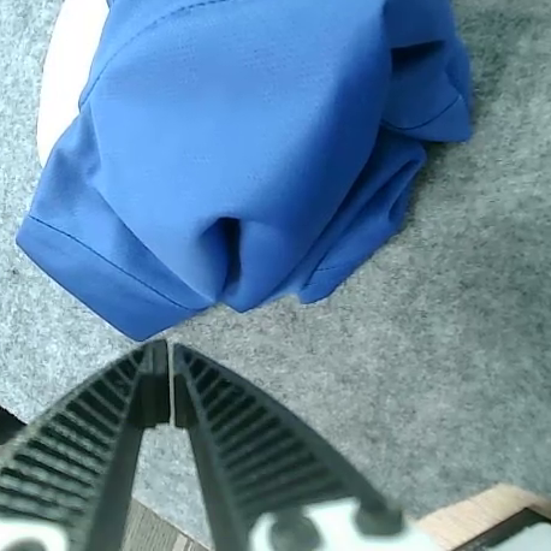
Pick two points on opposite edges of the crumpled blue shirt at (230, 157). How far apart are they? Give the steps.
Physical span ~ 14.8 cm
Opposite edges: (49, 157), (426, 157)
Span in pixels = 426 - 49 = 377 px
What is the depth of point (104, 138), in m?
0.19
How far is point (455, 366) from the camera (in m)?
0.21
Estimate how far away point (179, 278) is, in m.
0.22
